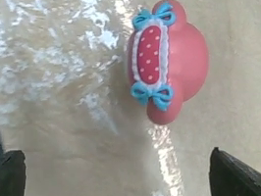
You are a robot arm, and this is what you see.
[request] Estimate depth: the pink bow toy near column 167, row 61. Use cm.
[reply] 16.4 cm
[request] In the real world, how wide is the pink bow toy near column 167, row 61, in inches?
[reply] 1.6 in
